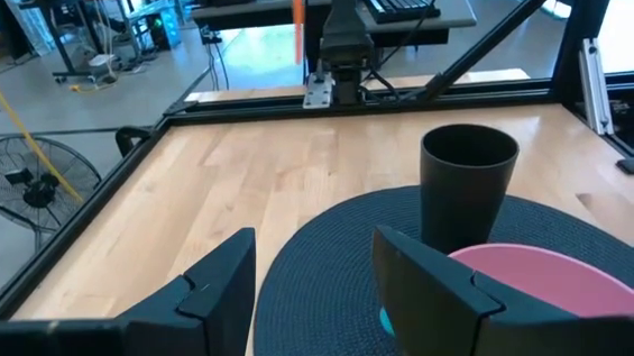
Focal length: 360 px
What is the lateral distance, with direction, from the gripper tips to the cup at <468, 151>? Right 17.3 centimeters.
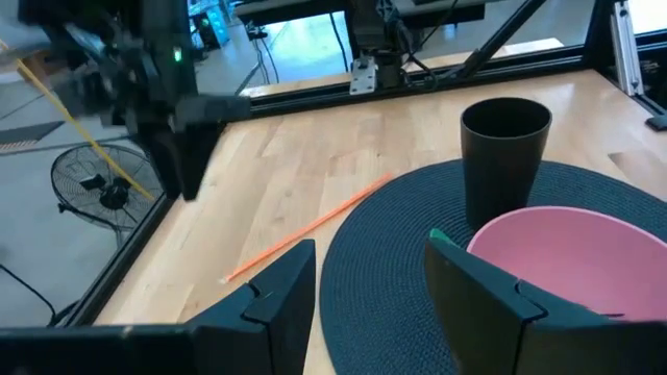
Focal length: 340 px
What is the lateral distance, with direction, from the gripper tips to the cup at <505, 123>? Right 16.3 centimeters.
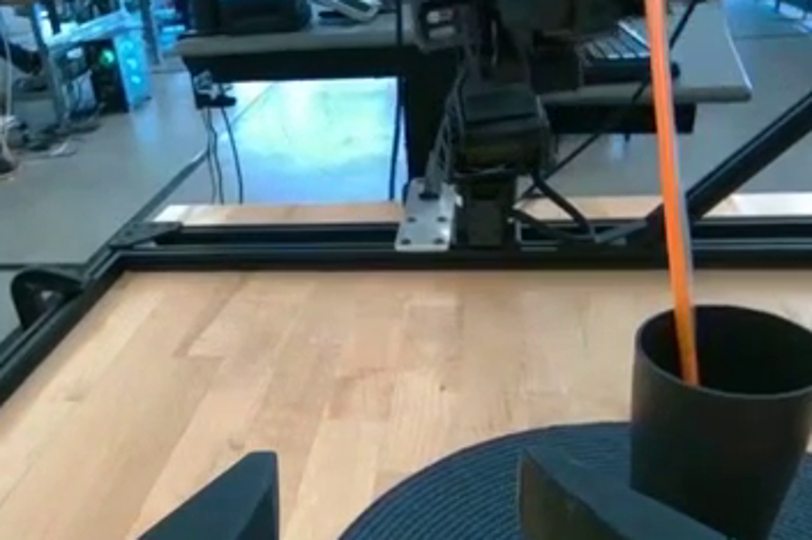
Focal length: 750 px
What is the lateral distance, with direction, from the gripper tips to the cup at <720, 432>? Right 14.8 centimeters.
